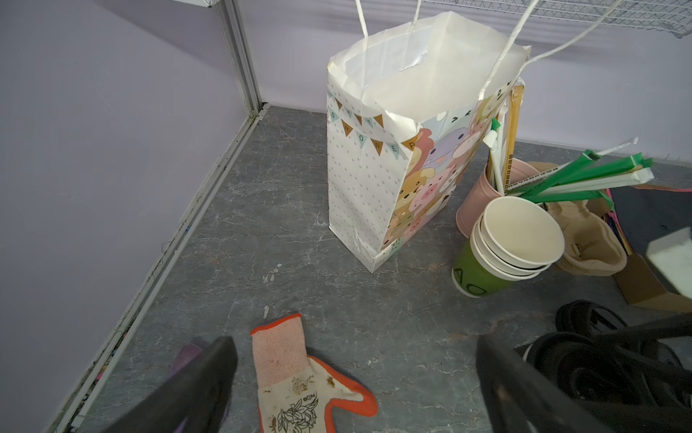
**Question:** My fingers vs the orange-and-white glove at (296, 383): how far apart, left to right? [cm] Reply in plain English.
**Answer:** Measured left/right from the fingertips, the orange-and-white glove at (296, 383) sits 6.5 cm to the left.

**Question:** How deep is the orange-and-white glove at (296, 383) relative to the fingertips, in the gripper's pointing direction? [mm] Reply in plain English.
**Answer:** Depth-wise, along the approach, the orange-and-white glove at (296, 383) lies in front of the fingers by 115 mm.

